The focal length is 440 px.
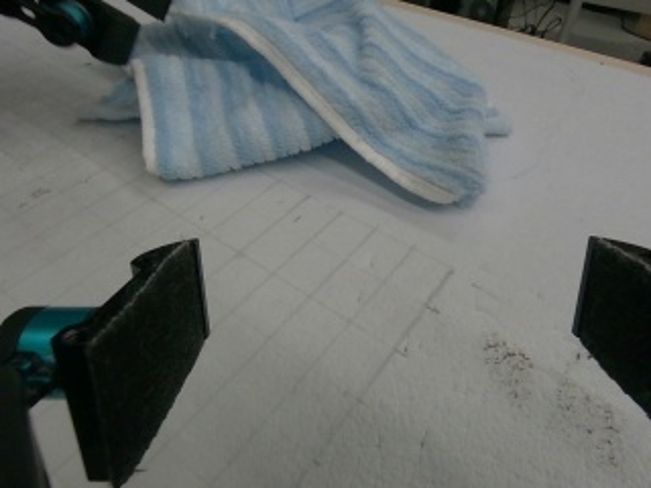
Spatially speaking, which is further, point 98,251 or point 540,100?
point 540,100

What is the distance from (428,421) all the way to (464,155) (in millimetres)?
121

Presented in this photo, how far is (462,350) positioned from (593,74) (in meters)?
0.272

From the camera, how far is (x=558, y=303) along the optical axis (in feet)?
0.567

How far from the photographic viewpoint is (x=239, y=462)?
0.133 metres

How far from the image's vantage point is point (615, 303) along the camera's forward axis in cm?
8.2

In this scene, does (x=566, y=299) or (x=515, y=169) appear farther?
(x=515, y=169)

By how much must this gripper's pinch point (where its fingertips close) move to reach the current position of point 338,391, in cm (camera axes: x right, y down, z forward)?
(-0.9, 4.3, 3.6)

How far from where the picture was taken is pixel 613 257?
0.082 metres

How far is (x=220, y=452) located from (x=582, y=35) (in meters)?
2.479

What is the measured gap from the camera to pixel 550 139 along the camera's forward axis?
256 millimetres

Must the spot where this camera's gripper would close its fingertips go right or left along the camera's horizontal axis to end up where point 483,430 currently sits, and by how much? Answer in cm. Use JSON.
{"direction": "right", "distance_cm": 3.7}

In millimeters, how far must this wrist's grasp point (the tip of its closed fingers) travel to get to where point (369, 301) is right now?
64

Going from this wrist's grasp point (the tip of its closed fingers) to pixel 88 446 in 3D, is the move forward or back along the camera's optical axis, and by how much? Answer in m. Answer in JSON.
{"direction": "back", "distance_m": 0.049}

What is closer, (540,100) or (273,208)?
(273,208)

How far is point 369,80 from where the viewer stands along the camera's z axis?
0.723 feet

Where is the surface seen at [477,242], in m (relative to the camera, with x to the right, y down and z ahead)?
(0.068, 0.000, 0.197)

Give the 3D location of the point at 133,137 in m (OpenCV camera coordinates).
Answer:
(-0.108, -0.060, 0.253)

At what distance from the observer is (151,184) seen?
224mm

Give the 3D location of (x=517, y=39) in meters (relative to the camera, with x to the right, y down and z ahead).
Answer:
(0.160, -0.170, 0.359)

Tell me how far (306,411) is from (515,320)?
0.087m

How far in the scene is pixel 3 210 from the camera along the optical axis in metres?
0.211

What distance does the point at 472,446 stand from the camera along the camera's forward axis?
0.135 metres

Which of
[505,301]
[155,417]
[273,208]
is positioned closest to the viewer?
[155,417]

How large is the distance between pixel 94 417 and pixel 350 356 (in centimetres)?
10.5

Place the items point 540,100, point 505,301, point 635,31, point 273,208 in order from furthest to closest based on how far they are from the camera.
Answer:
point 635,31, point 540,100, point 273,208, point 505,301

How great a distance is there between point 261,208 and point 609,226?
16.6cm
